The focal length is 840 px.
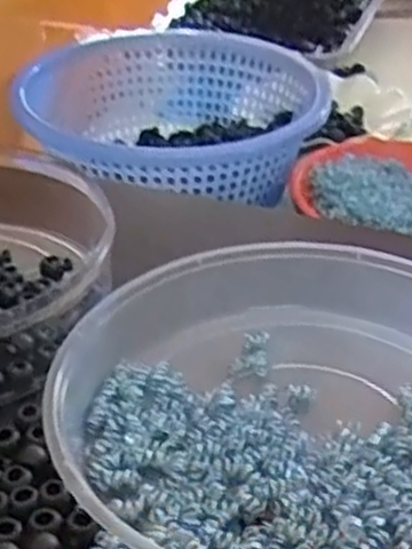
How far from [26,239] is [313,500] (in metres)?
0.28

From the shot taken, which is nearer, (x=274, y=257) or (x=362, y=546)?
(x=362, y=546)

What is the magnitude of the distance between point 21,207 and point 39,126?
157mm

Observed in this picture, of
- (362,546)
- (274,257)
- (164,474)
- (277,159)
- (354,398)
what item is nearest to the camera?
(362,546)

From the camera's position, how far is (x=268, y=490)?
1.191 feet

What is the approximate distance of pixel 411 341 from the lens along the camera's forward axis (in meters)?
0.46

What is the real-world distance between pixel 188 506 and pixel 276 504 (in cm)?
3.8

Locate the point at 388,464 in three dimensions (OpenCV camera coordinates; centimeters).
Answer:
(8.2, 8.6, 37.4)

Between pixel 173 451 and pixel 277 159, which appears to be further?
pixel 277 159

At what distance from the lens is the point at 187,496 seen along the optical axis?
0.36 m

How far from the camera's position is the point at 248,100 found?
897 mm

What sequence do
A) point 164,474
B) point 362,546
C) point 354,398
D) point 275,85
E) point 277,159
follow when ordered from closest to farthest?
point 362,546 < point 164,474 < point 354,398 < point 277,159 < point 275,85

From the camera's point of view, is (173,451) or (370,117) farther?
(370,117)

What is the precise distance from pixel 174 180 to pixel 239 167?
0.179 ft

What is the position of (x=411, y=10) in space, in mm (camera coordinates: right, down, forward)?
(304, -390, 1295)

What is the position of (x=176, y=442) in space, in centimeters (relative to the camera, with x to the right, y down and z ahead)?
(-1.4, 7.9, 38.8)

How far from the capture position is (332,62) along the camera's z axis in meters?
1.05

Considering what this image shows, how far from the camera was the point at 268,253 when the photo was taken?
47.5 cm

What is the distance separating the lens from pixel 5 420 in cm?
40.3

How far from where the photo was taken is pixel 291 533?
1.128 ft

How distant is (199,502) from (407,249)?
26.5cm

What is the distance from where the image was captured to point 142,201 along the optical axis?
591mm

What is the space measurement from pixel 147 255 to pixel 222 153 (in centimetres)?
12.1
